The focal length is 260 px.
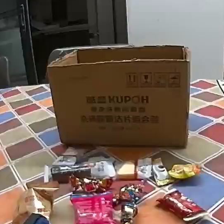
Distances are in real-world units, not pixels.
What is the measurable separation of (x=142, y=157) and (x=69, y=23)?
12.003ft

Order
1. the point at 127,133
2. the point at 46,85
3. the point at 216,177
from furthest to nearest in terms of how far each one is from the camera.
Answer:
the point at 46,85 → the point at 127,133 → the point at 216,177

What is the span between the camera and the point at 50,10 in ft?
12.214

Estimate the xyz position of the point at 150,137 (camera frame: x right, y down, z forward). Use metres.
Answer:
(0.064, 0.042, 0.425)

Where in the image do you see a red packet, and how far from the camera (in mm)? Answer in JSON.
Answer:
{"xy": [180, 205], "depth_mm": 274}

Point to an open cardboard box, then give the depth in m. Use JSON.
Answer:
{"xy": [120, 98], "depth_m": 0.407}

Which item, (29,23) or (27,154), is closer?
(27,154)

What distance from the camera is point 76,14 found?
12.049 feet

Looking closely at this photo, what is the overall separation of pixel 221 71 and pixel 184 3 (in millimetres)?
481

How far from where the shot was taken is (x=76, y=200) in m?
0.311

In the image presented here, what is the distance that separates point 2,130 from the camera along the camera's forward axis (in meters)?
0.584

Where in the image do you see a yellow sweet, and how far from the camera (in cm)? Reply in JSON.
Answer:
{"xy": [184, 171], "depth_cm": 33.3}

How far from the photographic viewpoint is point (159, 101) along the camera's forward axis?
0.393 m

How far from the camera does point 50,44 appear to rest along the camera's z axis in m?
3.750

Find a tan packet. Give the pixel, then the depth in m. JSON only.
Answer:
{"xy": [36, 204], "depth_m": 0.287}

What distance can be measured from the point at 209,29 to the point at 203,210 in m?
1.383

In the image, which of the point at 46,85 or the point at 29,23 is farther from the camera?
the point at 29,23

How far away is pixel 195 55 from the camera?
149.4 centimetres

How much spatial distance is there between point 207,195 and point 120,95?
0.200 metres

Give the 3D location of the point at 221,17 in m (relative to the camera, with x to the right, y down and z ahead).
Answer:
(0.626, -0.586, 1.366)

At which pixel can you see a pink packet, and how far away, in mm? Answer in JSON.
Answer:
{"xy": [94, 216], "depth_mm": 271}

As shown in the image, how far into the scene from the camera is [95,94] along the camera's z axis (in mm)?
414
